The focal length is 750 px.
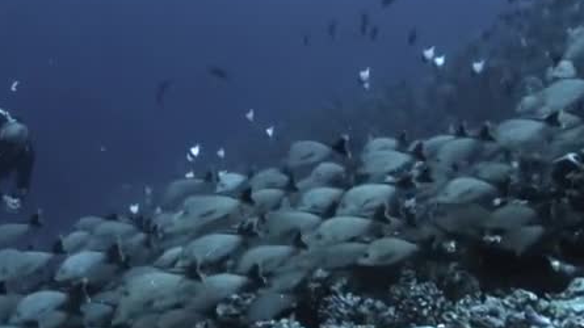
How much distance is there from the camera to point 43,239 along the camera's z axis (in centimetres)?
3011

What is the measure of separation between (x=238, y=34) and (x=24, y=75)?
24337 mm

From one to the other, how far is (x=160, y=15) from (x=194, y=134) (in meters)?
22.9

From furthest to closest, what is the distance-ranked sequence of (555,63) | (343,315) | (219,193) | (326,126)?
(326,126) > (555,63) > (219,193) > (343,315)

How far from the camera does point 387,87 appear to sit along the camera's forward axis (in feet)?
98.3

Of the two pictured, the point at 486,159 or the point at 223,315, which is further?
the point at 486,159

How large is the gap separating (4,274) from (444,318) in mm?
5533

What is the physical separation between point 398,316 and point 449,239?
4.39 ft

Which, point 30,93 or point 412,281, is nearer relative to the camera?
point 412,281

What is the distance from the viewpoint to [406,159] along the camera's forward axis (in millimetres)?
8380

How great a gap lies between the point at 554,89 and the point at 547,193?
7.00 feet

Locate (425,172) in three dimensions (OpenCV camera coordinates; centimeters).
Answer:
(141, 9, 792)

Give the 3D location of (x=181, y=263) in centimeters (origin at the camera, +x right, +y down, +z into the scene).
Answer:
(-112, 101, 764)

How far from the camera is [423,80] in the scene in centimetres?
2725

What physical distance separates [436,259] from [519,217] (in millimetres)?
967

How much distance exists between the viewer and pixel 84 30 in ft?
233

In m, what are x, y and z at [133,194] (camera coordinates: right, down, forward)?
(-7.77, 1.51, 36.66)

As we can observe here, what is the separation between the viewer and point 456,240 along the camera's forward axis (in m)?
7.12

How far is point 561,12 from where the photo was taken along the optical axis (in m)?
19.9

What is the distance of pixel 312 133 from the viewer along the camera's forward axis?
25873mm

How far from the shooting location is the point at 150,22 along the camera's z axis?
249 ft

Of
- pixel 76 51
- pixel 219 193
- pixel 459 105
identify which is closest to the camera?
pixel 219 193

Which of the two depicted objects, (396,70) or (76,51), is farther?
(76,51)
